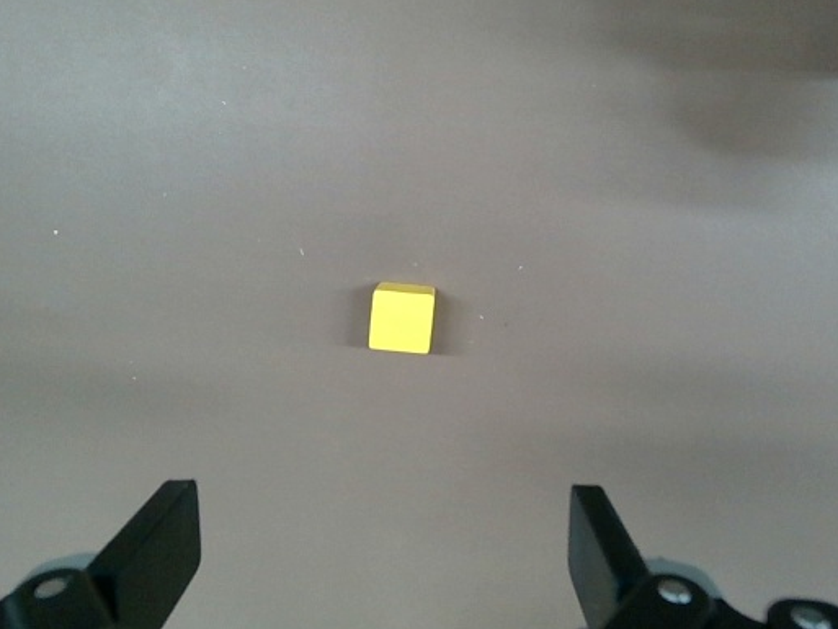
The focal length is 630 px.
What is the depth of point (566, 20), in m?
0.53
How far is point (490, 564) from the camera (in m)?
0.59
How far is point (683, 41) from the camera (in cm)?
52.5
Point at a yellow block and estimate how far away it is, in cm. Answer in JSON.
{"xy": [404, 307], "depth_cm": 50.9}
